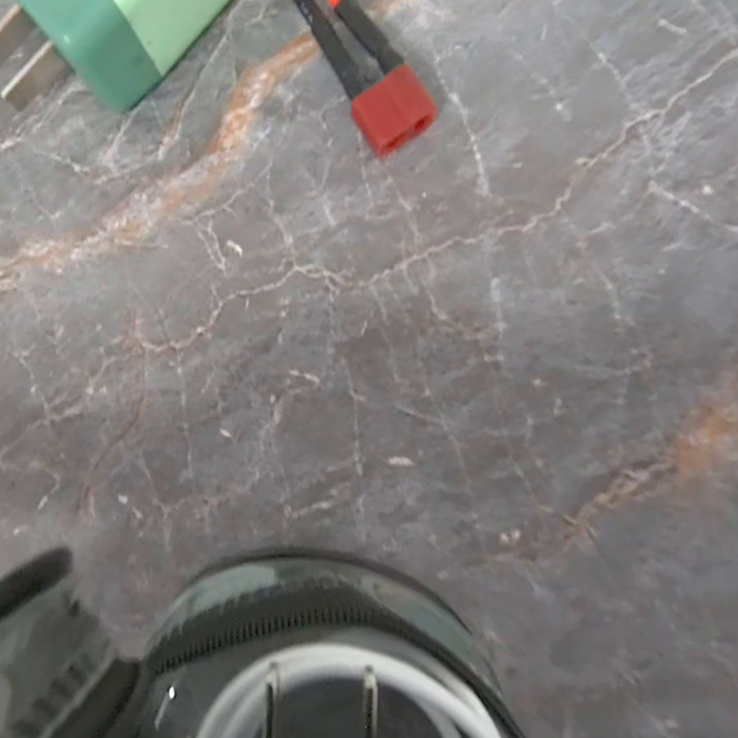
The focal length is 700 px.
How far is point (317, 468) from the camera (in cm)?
14.1
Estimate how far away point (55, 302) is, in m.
0.162
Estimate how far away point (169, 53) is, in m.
0.153
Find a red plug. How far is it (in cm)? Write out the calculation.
Position in the image: (392, 109)
Endpoints: (361, 131), (424, 90)
Apparent size = sqrt((424 - 361)^2 + (131 - 90)^2) = 75 px
True size: about 1.4 cm
Distance = focal length * true size / apparent size = 700 * 1.4 / 75 = 13.1 cm
